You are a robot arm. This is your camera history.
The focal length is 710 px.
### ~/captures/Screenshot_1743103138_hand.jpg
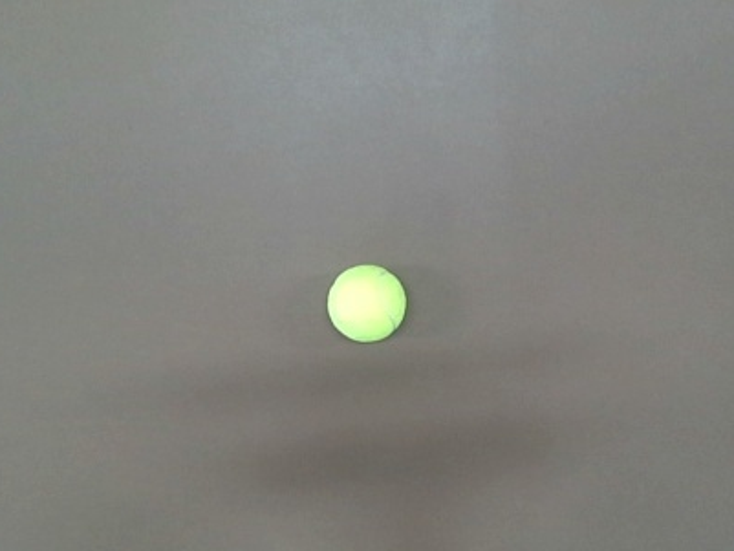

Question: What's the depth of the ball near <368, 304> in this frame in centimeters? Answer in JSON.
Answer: {"answer_cm": 59.0}

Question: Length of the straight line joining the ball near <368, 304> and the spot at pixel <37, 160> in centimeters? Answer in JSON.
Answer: {"answer_cm": 30.8}

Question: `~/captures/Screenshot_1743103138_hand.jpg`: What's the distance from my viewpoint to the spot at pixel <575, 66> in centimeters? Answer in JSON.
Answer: {"answer_cm": 59.6}

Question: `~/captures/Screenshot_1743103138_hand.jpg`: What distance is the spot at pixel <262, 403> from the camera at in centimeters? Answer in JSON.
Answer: {"answer_cm": 64.5}

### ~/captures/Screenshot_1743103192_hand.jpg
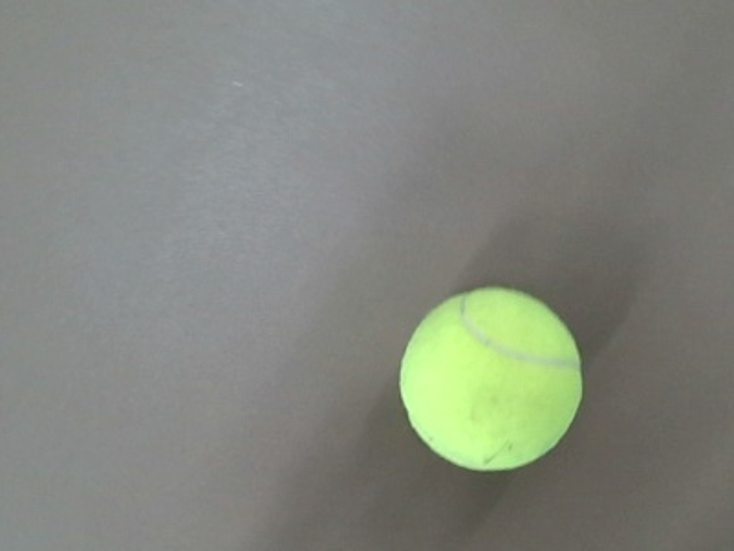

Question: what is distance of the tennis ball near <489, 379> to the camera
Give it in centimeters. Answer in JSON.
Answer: {"answer_cm": 22.1}

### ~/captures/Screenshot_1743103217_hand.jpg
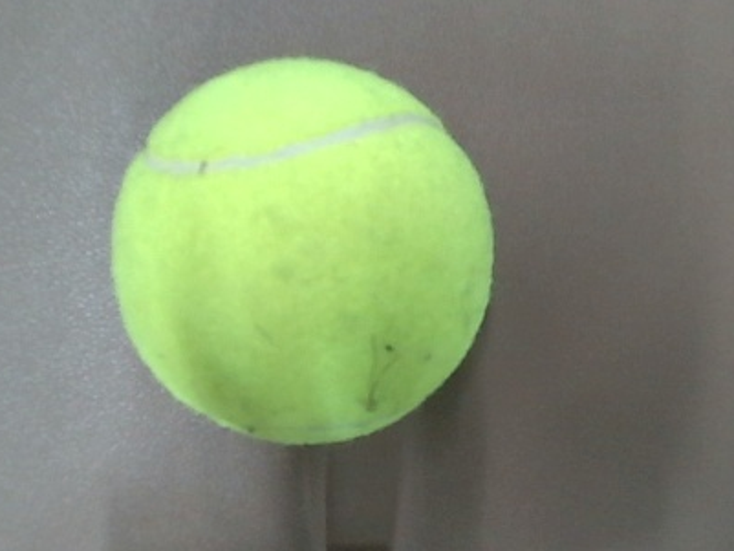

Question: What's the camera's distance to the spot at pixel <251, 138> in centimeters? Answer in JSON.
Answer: {"answer_cm": 11.0}

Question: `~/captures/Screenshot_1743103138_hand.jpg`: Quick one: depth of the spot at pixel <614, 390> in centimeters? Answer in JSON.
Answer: {"answer_cm": 63.4}

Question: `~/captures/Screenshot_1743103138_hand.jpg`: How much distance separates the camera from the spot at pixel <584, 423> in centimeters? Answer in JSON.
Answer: {"answer_cm": 63.9}

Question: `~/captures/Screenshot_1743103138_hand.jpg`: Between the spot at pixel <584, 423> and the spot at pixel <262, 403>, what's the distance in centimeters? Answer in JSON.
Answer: {"answer_cm": 29.6}

